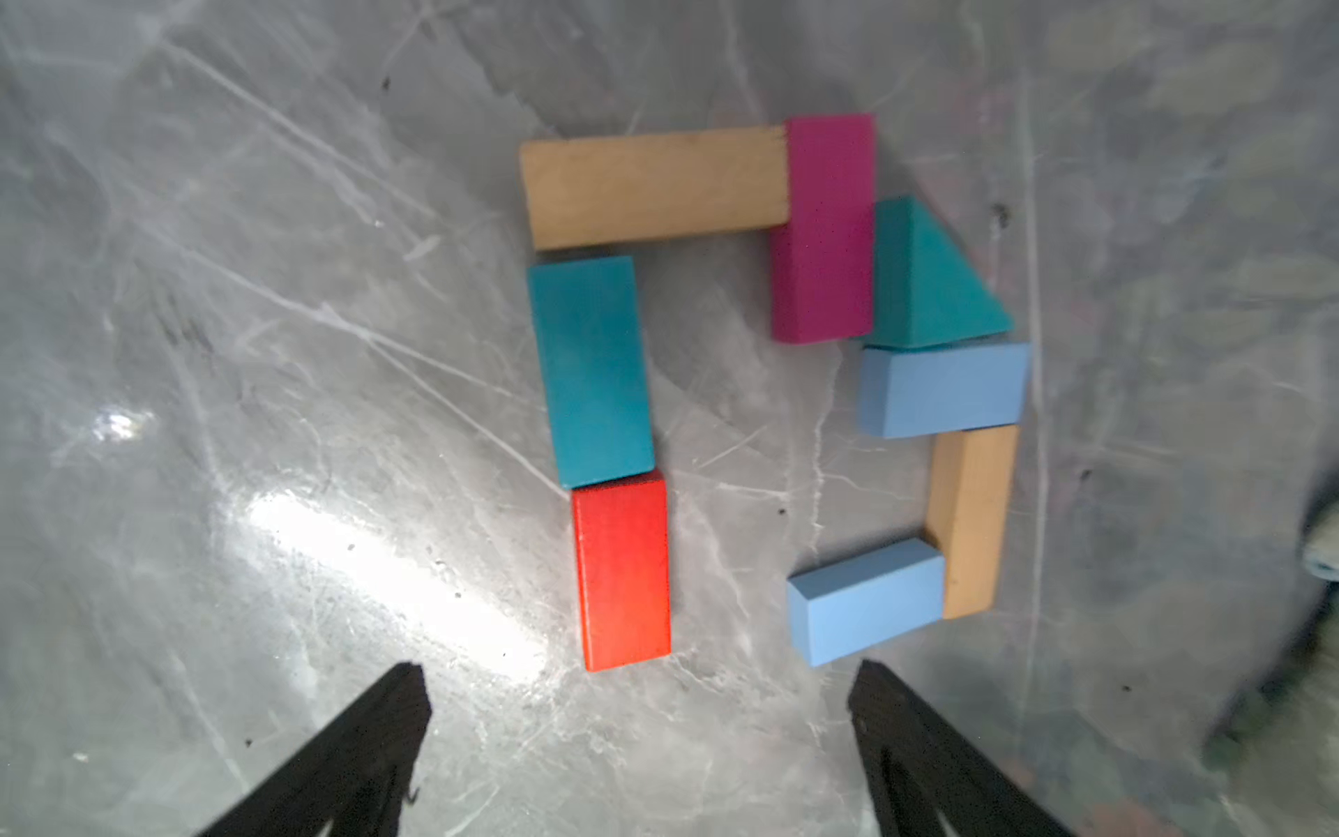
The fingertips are 0.070 meters off the floor.
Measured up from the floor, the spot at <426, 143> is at 0.000 meters.
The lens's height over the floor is 0.148 meters.
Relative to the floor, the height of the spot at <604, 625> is 0.015 meters.
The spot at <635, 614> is 0.015 meters above the floor.
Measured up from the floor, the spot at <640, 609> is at 0.015 meters.
